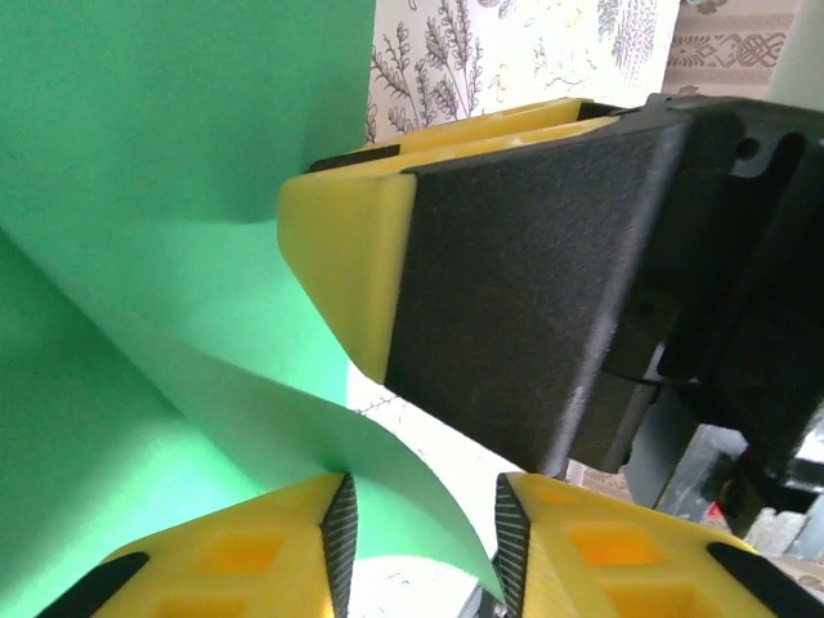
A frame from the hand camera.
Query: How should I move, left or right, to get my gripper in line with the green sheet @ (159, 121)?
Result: Going by the photo, left.
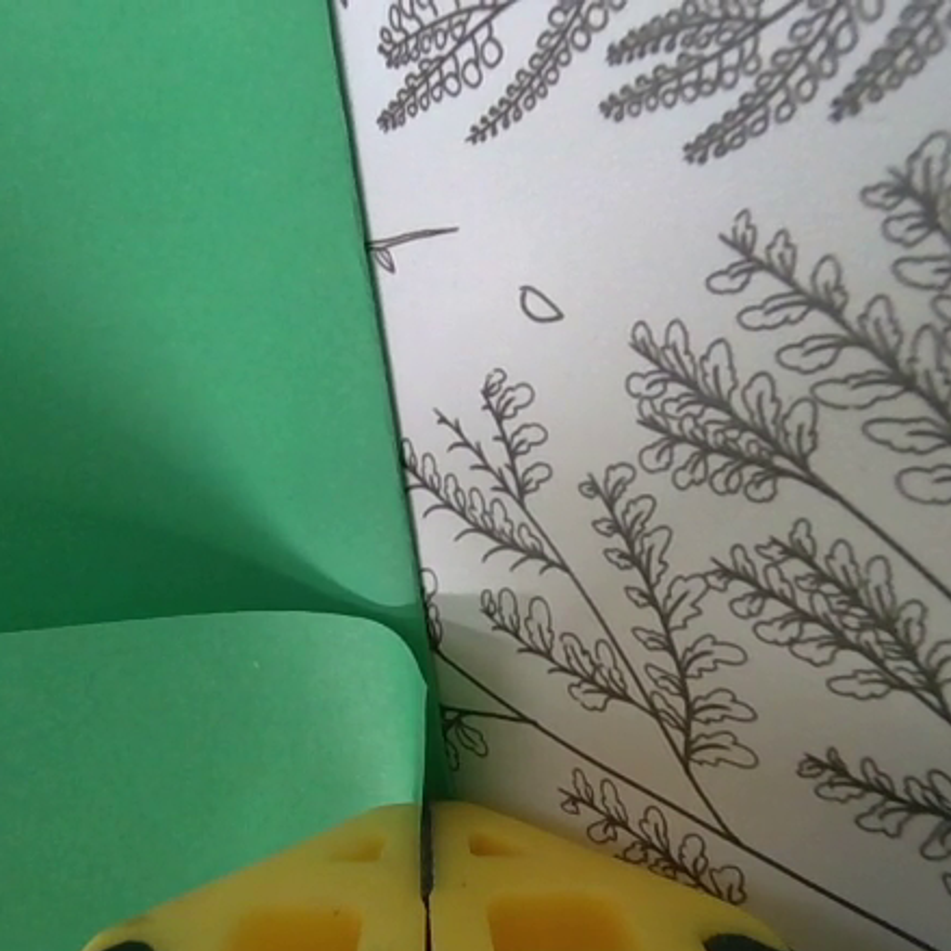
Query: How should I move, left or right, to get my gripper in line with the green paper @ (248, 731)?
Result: Going by the photo, left.
